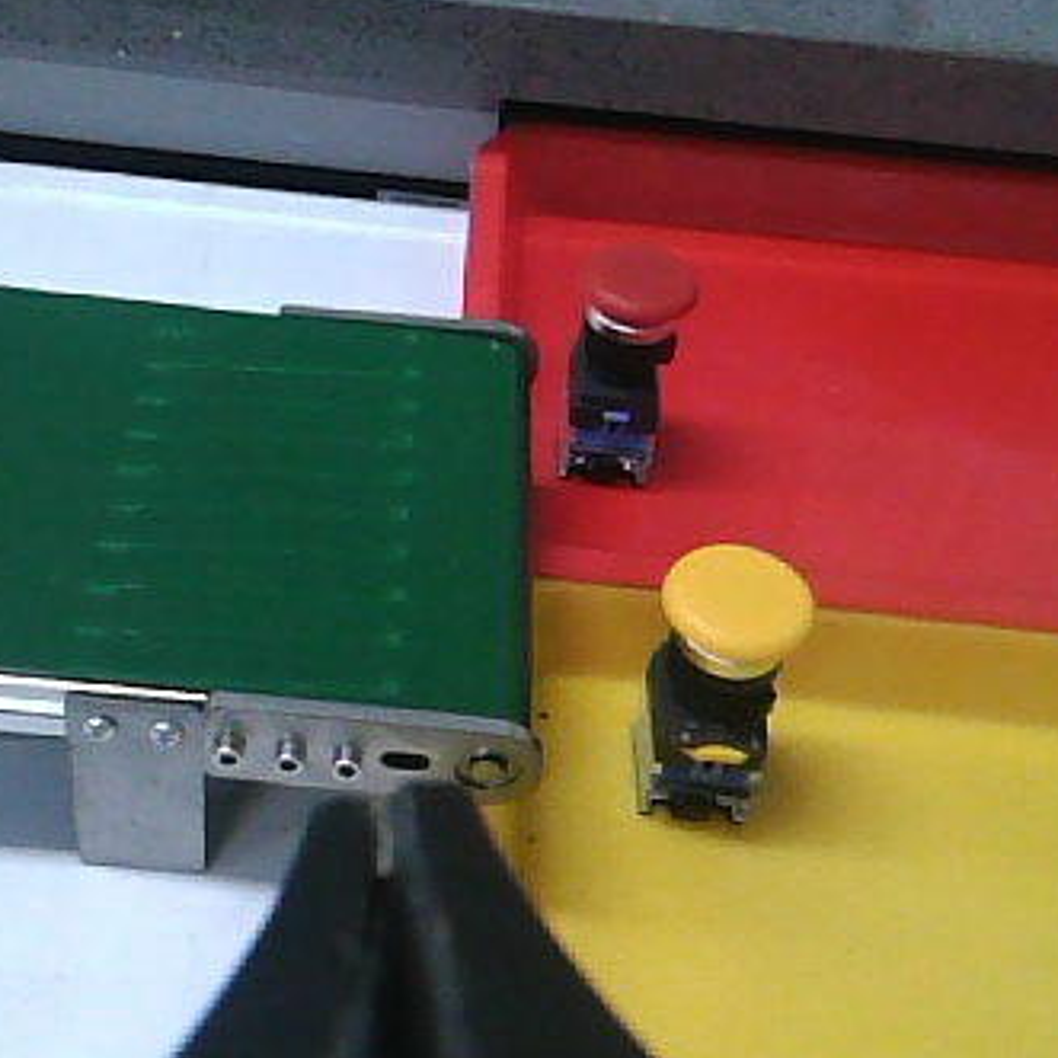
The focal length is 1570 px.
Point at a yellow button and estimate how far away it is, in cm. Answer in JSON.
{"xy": [739, 605], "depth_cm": 39.0}
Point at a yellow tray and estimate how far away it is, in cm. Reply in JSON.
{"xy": [1037, 973], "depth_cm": 40.4}
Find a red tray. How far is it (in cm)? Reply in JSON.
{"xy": [995, 394], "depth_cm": 57.9}
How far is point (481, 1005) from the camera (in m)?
0.083
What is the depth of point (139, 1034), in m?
0.381
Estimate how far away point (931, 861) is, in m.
0.427
